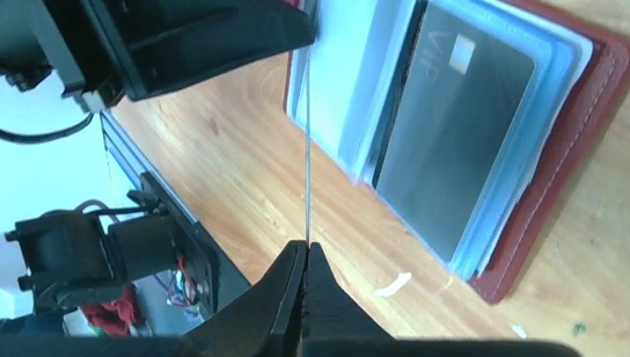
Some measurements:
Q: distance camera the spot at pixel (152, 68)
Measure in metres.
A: 0.222 metres.
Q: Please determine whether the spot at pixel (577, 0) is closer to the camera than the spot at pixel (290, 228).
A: Yes.
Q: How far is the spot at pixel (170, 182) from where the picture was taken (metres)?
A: 0.531 metres.
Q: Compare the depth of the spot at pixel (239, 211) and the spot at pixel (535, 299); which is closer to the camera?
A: The spot at pixel (535, 299).
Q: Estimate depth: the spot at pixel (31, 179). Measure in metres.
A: 0.713 metres.
